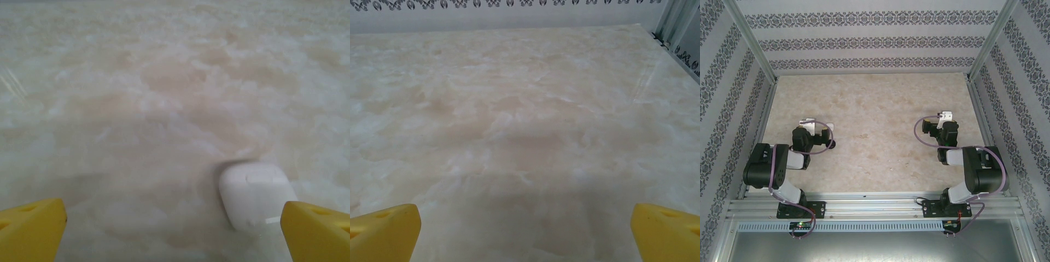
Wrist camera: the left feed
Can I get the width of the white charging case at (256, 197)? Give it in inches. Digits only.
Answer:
1.7
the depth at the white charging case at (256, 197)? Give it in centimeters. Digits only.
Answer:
12.8
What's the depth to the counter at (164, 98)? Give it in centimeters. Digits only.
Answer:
21.4
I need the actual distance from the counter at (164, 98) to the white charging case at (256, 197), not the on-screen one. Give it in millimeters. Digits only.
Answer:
127
